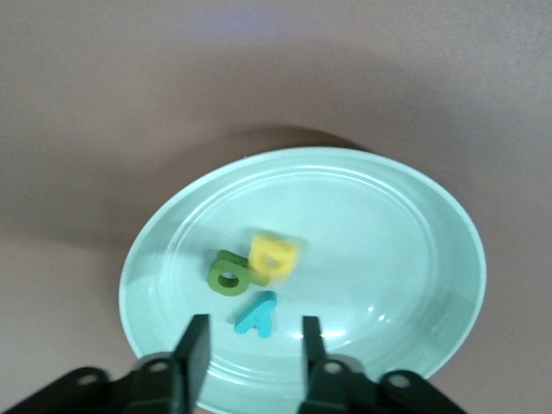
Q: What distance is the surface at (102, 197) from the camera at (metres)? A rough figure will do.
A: 0.20 metres from the camera.
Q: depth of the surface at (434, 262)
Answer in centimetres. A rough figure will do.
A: I'd estimate 22 centimetres.
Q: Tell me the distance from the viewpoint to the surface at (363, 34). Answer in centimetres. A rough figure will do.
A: 16 centimetres or so.
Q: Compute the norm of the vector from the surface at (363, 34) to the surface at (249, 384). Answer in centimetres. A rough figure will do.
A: Around 22 centimetres, point to point.
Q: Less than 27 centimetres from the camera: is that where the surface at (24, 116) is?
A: yes
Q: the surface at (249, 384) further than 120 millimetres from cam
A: yes
